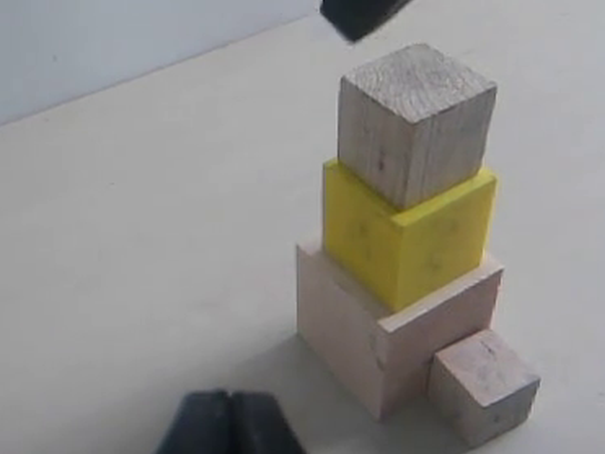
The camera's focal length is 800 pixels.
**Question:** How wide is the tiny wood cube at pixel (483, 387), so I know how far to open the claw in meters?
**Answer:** 0.051

